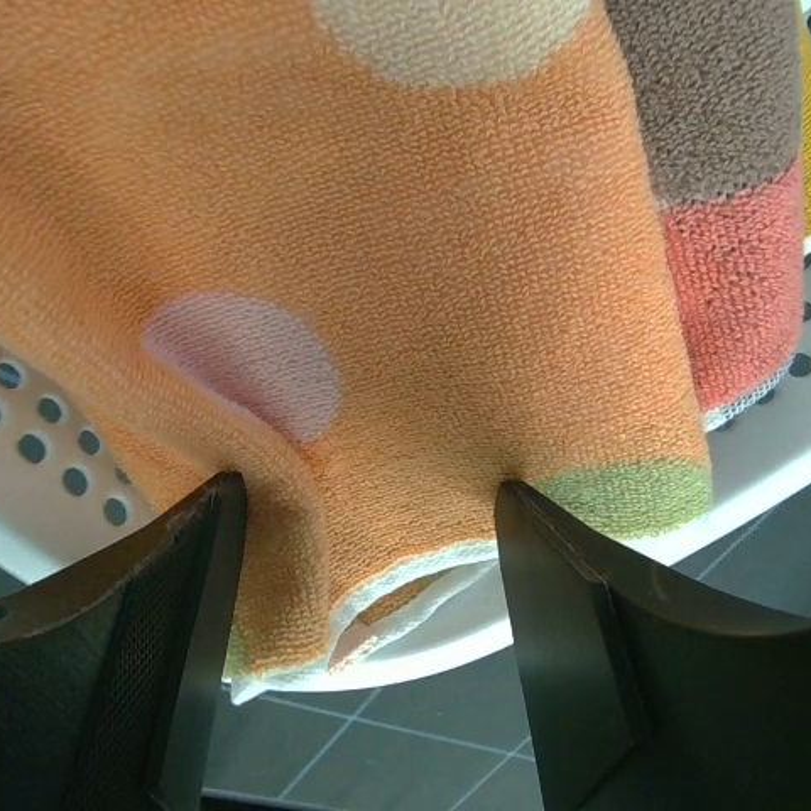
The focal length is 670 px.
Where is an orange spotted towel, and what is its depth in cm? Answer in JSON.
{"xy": [381, 257], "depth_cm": 12.1}
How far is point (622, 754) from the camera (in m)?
0.07
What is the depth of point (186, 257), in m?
0.12
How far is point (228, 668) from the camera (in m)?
0.15
